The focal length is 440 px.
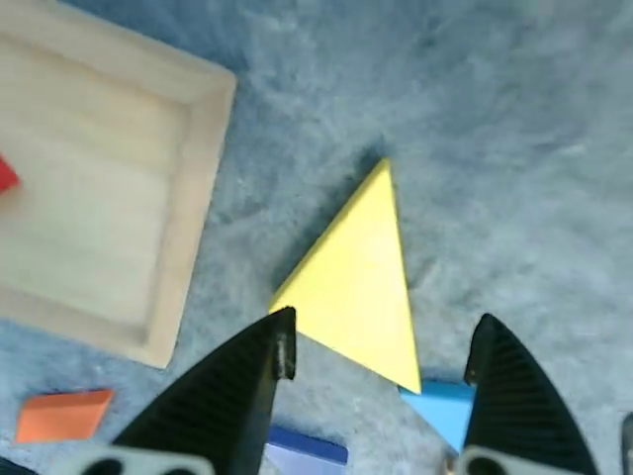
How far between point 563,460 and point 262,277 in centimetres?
10.8

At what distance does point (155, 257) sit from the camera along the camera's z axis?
6.19 inches

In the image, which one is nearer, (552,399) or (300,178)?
(552,399)

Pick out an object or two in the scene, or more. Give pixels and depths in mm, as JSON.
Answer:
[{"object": "yellow triangle", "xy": [358, 282], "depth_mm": 147}]

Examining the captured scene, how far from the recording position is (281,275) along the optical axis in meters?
0.158

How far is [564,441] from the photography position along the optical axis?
79mm

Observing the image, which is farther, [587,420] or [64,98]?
[587,420]

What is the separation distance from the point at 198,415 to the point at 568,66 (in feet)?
0.378

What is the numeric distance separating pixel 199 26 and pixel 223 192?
0.048 m

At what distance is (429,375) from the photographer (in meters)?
0.179

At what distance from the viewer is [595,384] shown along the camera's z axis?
0.566 feet

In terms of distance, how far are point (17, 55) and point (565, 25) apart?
14.1cm

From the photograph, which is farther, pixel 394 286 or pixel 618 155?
pixel 394 286

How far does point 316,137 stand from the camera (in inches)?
5.02

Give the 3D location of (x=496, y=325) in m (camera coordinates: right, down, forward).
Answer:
(0.042, 0.022, 0.112)

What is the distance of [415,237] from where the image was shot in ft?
0.470

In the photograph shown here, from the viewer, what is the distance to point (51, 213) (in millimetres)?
151

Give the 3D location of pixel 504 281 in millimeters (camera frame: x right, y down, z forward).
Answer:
(59, 15, 149)
